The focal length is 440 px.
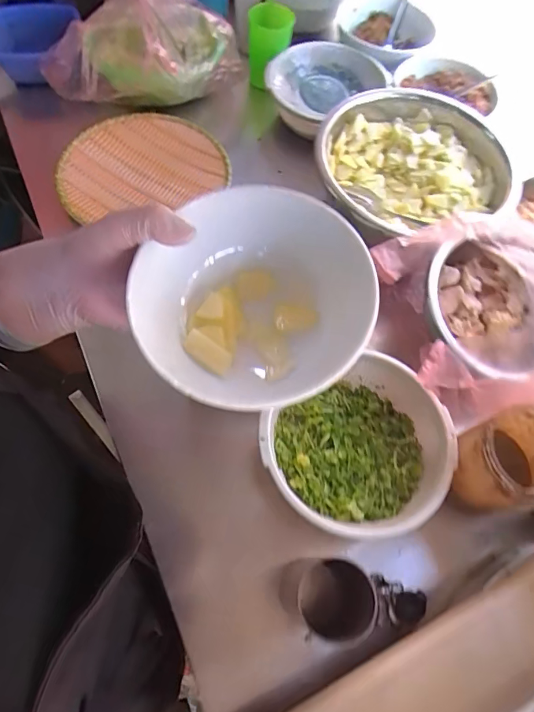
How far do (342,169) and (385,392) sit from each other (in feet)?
1.167

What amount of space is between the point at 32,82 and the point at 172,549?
75.3cm

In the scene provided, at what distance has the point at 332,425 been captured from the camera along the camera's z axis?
0.492 metres

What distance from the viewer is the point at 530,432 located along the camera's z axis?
1.490 ft

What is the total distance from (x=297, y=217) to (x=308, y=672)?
0.417 m

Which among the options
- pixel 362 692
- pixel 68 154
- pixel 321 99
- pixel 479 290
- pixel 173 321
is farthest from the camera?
pixel 321 99

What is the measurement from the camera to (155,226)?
0.257m

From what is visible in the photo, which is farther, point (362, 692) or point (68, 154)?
point (68, 154)

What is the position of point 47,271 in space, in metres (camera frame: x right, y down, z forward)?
(-0.150, -0.058, 0.298)

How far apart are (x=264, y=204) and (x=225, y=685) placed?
1.473ft

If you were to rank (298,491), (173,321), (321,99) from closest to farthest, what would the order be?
1. (173,321)
2. (298,491)
3. (321,99)

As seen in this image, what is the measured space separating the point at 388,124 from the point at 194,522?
26.32 inches

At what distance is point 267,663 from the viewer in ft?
1.413

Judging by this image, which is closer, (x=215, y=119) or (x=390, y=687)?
(x=390, y=687)

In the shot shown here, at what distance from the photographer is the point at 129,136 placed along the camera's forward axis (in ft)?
2.250

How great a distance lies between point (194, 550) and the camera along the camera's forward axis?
62.1 centimetres

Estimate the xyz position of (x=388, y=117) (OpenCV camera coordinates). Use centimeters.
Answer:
(19.1, -37.5, 69.0)

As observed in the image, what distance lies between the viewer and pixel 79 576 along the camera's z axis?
0.223 meters

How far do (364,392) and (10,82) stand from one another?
29.20 inches

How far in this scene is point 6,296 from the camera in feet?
1.016

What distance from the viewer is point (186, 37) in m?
0.621

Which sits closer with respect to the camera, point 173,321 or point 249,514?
point 173,321

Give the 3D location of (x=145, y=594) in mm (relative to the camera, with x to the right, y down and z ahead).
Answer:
(-114, 224, 411)
